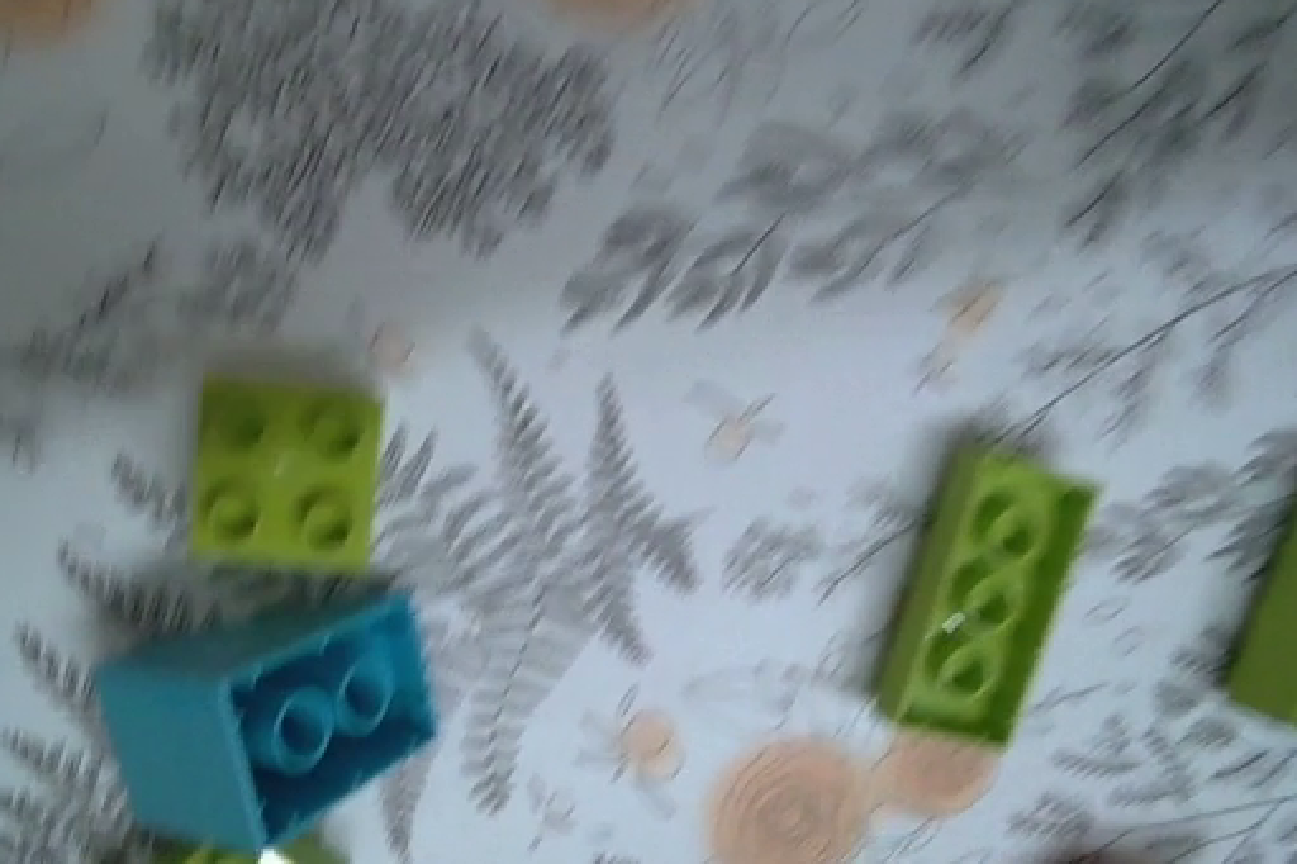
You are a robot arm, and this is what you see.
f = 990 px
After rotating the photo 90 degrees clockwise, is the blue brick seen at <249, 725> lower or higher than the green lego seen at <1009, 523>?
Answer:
higher
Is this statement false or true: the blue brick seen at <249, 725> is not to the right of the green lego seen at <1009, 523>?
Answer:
true
